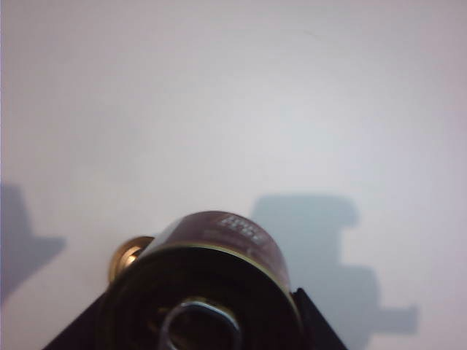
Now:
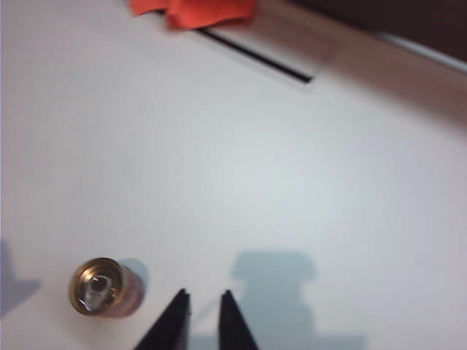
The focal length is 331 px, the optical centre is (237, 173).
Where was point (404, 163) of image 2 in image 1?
out of view
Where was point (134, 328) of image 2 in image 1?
hidden
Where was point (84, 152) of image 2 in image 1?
[93, 86]
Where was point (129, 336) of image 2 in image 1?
hidden
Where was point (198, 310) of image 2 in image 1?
hidden
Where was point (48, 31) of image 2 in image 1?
out of view
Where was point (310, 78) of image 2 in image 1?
out of view
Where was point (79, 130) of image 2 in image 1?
[86, 57]
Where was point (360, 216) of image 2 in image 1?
out of view
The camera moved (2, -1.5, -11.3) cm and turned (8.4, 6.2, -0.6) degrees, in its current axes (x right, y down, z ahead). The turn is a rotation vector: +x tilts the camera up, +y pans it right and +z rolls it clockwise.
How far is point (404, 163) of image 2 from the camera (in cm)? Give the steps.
In image 1: out of view, so can't triangulate
Estimated depth ≈ 44.3 cm
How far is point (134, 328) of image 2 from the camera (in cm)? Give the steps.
In image 1: hidden, so can't triangulate
Estimated depth ≈ 37.0 cm
